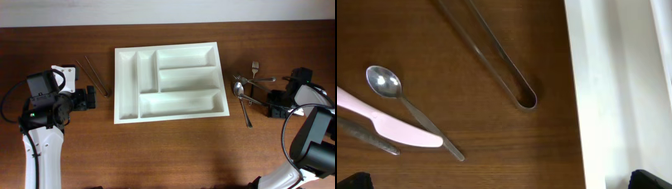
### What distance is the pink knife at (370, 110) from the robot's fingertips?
about 242 mm

